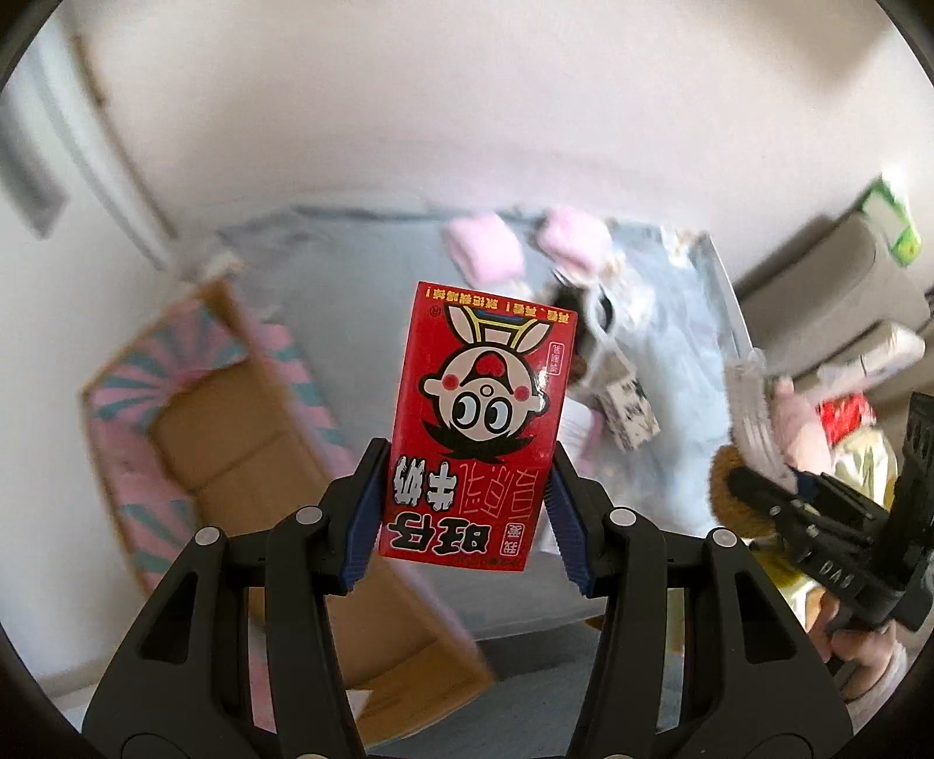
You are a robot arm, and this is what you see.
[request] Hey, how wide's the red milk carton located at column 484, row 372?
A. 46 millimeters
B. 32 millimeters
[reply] A.
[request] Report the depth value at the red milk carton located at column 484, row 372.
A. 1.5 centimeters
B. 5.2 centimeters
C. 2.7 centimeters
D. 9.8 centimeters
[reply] D.
